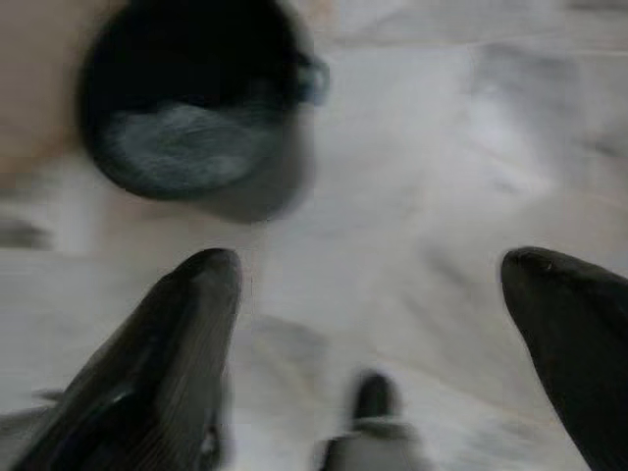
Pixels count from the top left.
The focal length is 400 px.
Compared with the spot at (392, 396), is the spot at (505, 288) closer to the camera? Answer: Yes.
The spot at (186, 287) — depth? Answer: 7.2 cm.
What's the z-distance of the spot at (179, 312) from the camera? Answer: 6.6 cm.
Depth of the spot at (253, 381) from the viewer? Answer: 66.8 cm.
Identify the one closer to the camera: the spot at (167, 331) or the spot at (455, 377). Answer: The spot at (167, 331).
